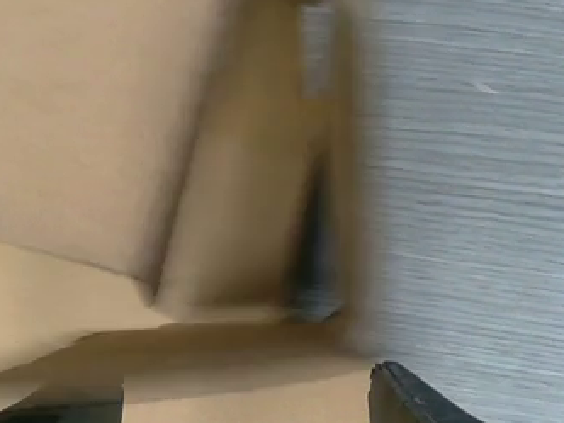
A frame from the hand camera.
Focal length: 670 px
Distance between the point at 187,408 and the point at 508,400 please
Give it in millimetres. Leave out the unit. 120
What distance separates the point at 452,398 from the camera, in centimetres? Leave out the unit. 24.2
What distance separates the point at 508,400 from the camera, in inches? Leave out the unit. 9.5
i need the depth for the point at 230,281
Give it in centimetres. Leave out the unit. 24.6
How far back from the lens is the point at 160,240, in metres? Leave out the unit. 0.247
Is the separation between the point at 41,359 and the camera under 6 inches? No
